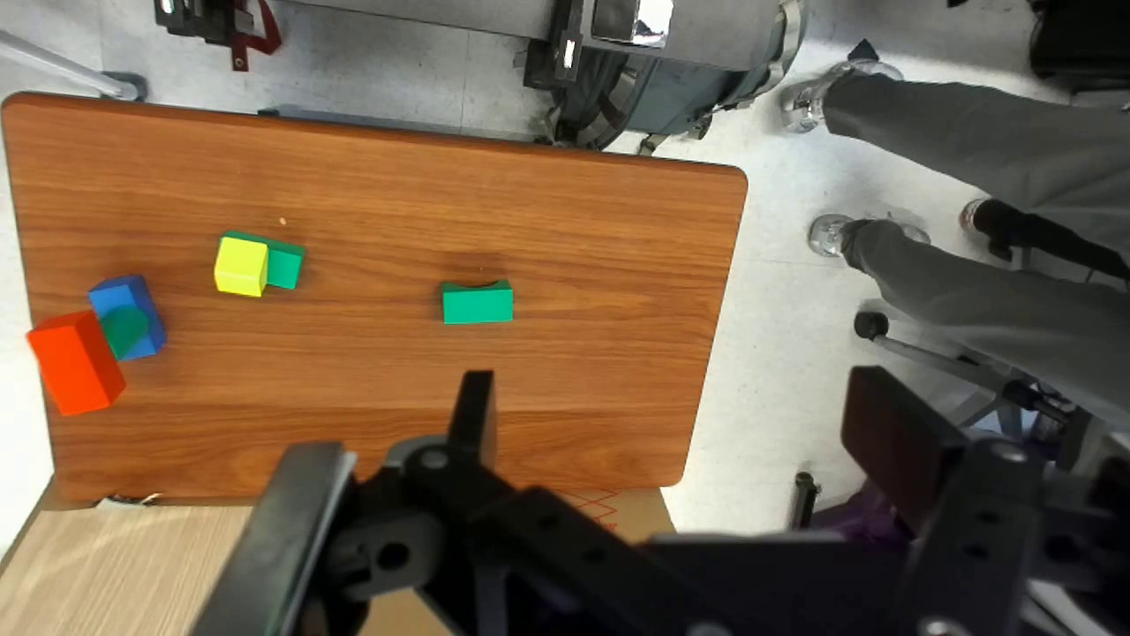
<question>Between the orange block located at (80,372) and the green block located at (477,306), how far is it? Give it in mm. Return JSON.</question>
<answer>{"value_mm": 270}</answer>
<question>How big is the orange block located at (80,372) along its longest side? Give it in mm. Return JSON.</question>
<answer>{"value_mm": 63}</answer>
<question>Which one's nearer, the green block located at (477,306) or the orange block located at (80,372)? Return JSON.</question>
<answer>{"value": "orange block"}</answer>
